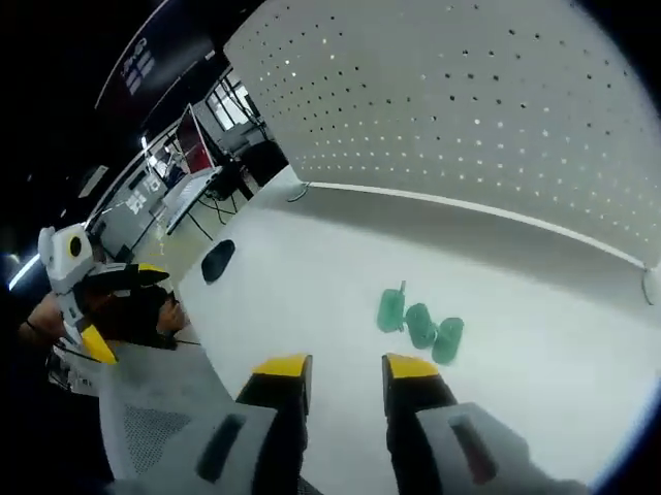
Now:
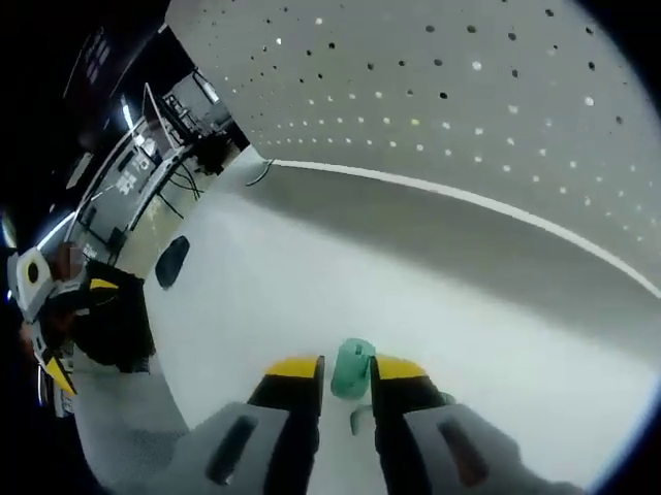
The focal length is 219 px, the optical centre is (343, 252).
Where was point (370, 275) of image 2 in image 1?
[399, 254]
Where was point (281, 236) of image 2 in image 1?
[329, 235]
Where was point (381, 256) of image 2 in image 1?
[405, 242]
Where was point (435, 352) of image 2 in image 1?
[446, 294]
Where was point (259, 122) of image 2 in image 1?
[307, 150]
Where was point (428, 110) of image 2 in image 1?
[432, 148]
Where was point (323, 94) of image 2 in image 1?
[365, 135]
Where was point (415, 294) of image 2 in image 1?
[430, 262]
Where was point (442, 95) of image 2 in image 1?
[441, 139]
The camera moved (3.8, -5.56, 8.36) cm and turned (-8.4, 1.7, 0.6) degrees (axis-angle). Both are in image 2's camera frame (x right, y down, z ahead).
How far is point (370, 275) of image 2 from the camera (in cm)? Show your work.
In image 1: (399, 254)
Lens distortion: small
With the camera's turn undone = (399, 254) rotated by (8.4, -1.7, -0.6) degrees = (392, 221)
Parallax in y = 221 - 275 = -54 px
Pixels from centre = 221 - 252 = -31 px
Depth = (focal length · move down - pixels from centre · move ahead) / parallax = (219 · (-5.56) - (-31) · 8.36) / (-54) = (-1217.64 - (-259.16)) / (-54) = -958.48 / (-54) = 17.7 cm
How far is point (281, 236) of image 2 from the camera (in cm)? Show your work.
In image 1: (329, 235)
Lens distortion: small
With the camera's turn undone = (329, 235) rotated by (8.4, -1.7, -0.6) degrees = (322, 202)
Parallax in x = 322 - 281 = 41 px
Pixels from centre = 322 - 343 = -21 px
Depth = (focal length · move right - pixels from centre · move ahead) / parallax = (219 · 3.8 - (-21) · 8.36) / 41 = (832.2 - (-175.56)) / 41 = 1007.76 / 41 = 24.6 cm
